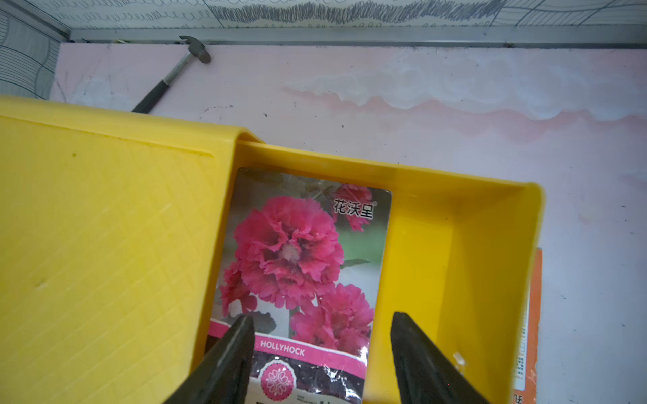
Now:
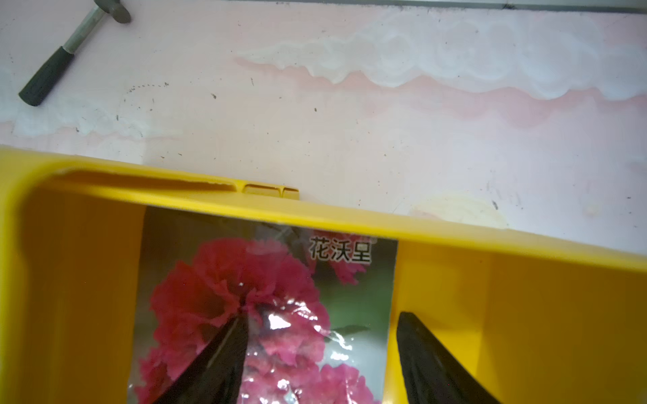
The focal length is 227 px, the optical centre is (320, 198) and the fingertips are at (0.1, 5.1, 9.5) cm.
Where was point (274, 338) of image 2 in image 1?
[307, 262]
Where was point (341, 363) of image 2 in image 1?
[349, 283]
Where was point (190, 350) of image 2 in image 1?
[255, 265]
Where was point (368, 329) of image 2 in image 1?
[368, 262]
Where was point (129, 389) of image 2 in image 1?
[217, 287]
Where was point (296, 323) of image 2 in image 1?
[322, 254]
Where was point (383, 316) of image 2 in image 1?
[379, 254]
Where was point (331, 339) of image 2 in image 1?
[344, 267]
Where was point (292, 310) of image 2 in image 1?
[320, 245]
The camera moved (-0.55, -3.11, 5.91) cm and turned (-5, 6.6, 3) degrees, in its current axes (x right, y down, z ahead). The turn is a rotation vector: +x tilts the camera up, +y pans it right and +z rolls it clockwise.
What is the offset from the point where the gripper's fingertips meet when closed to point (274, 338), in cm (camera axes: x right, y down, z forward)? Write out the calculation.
In image 1: (307, 262)
Lens distortion: small
Corrected for the turn = (307, 262) rotated by (5, -6.6, -3) degrees = (284, 243)
Shift in y = 243 - 338 = -95 px
Pixels from centre = 243 - 198 = 45 px
Depth = (focal length * move down - pixels from centre * move ahead) / shift = (227 * (-3.11) - 45 * 5.91) / (-95) = (-705.97 - 265.95) / (-95) = -971.92 / (-95) = 10.2 cm
Right of the camera ≈ -2.1 cm
Down from the camera ≈ 5.9 cm
Offset = (right, down, depth) - fingertips = (-2.1, 5.9, 10.2) - (0.1, 5.1, 9.5) = (-2.2, 0.8, 0.7) cm
Is that point where the fingertips would close? maybe
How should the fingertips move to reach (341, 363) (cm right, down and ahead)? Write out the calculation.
In image 1: (349, 283)
Lens distortion: small
Corrected for the turn = (349, 283) rotated by (5, -6.6, -3) degrees = (326, 260)
Shift in y = 260 - 363 = -103 px
Pixels from centre = 260 - 198 = 62 px
Depth = (focal length * move down - pixels from centre * move ahead) / shift = (227 * (-3.11) - 62 * 5.91) / (-103) = (-705.97 - 366.42) / (-103) = -1072.39 / (-103) = 10.4 cm
Right of the camera ≈ 1.0 cm
Down from the camera ≈ 7.0 cm
Offset = (right, down, depth) - fingertips = (1.0, 7.0, 10.4) - (0.1, 5.1, 9.5) = (0.9, 1.9, 0.9) cm
Is that point where the fingertips would close? no
